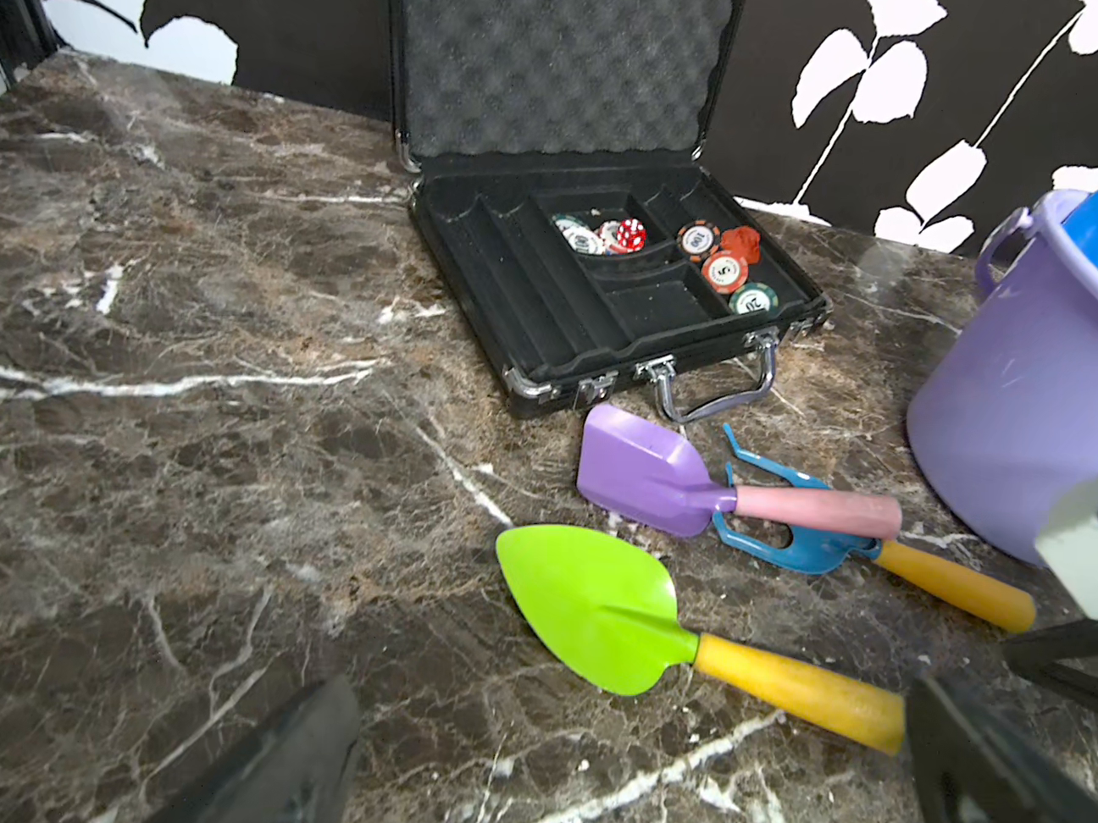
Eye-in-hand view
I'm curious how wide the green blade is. 7.2 cm
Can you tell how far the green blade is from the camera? 28.7 cm
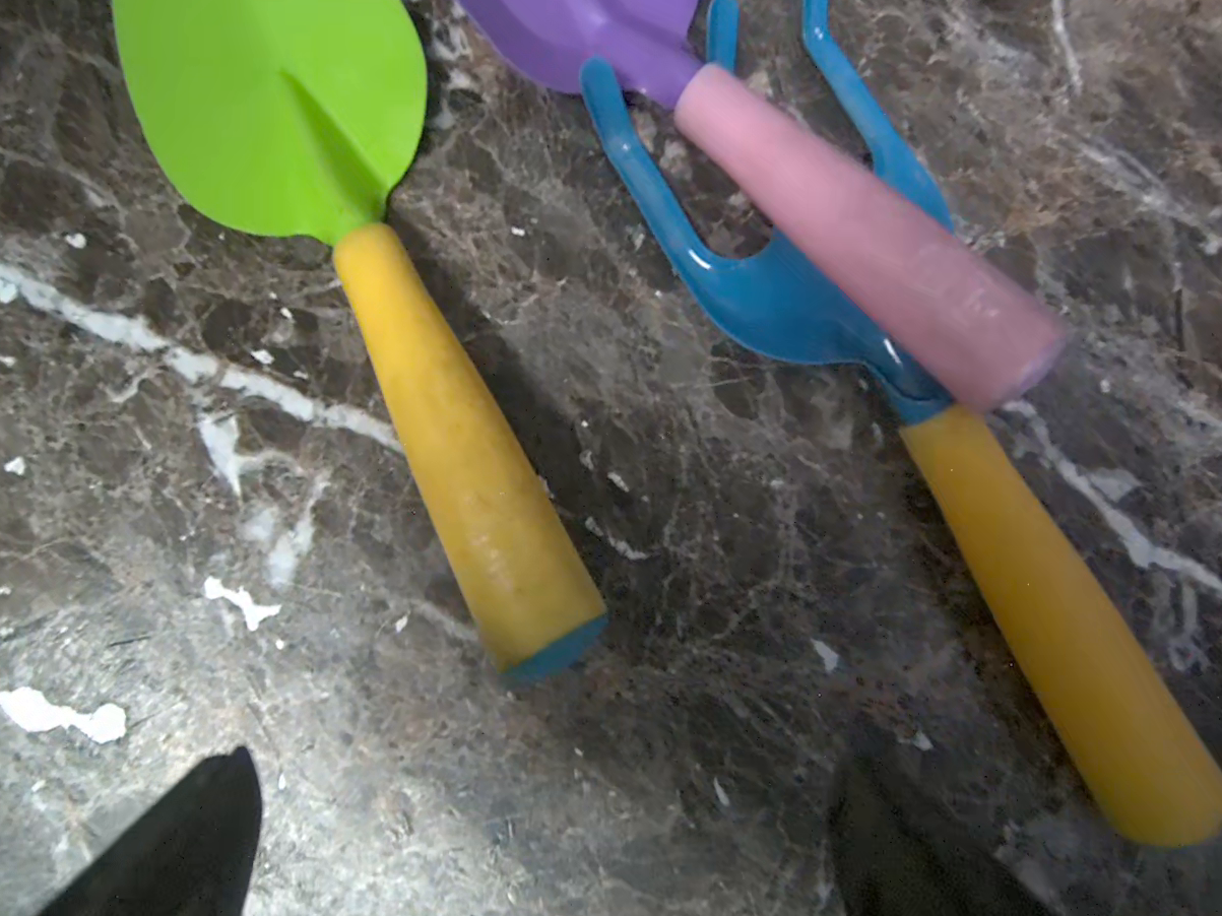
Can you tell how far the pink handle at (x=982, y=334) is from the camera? 14.6 cm
